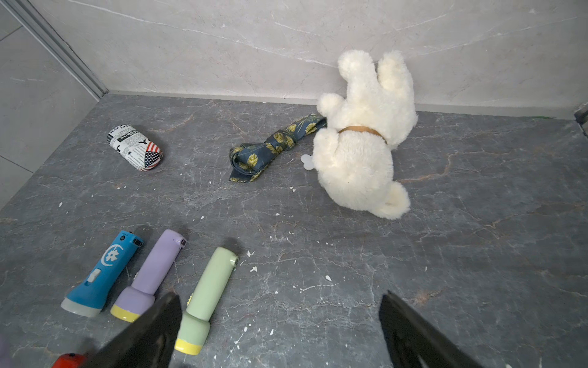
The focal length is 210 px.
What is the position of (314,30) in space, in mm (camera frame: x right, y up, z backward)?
(58, 268, -385)

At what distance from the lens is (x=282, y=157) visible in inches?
16.06

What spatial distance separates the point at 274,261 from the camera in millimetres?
316

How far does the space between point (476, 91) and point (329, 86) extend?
28.1 cm

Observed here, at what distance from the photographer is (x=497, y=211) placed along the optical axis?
30.6cm

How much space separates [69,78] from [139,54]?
0.844ft

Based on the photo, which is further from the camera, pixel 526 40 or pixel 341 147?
pixel 526 40

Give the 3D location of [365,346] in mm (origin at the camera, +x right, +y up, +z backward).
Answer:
(101, -185, -252)

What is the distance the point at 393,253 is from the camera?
0.298 m

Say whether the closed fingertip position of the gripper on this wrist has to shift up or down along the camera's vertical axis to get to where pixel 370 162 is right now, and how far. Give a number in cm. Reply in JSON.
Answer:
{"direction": "up", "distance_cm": 7.7}

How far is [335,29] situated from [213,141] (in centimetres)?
31.4

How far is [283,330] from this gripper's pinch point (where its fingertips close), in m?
0.218

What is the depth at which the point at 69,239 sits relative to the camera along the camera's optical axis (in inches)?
15.30

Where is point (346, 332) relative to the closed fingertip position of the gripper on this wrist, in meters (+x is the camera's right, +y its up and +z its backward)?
(0.080, -0.125, -0.166)

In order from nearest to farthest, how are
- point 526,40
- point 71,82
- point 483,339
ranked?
1. point 483,339
2. point 526,40
3. point 71,82

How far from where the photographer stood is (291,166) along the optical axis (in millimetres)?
395

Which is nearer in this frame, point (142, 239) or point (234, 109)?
point (142, 239)

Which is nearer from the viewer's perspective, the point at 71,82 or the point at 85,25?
the point at 85,25

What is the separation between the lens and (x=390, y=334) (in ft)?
0.291

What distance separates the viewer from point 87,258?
364mm

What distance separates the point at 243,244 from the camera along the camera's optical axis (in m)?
0.335

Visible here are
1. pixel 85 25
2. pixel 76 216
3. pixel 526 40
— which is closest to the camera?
pixel 526 40

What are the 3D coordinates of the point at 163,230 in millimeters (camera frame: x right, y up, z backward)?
(-212, -77, -368)

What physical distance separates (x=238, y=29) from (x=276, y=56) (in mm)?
87

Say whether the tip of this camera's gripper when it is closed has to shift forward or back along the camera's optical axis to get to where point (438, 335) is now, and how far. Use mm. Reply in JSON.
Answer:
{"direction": "back", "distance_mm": 27}

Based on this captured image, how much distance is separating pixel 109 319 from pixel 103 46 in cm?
59.8

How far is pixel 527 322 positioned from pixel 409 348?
0.305m
